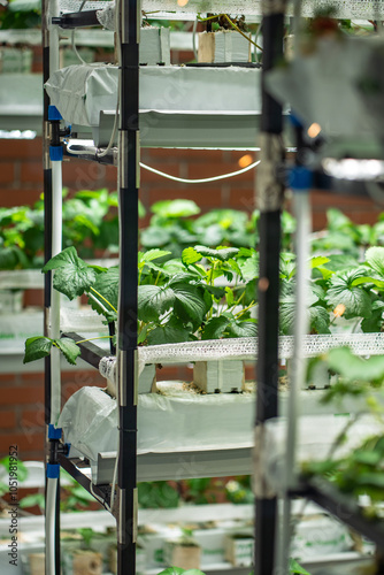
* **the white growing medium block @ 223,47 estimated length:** 0.10 metres
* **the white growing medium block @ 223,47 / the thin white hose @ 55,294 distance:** 0.58 metres
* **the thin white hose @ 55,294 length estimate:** 0.52 metres
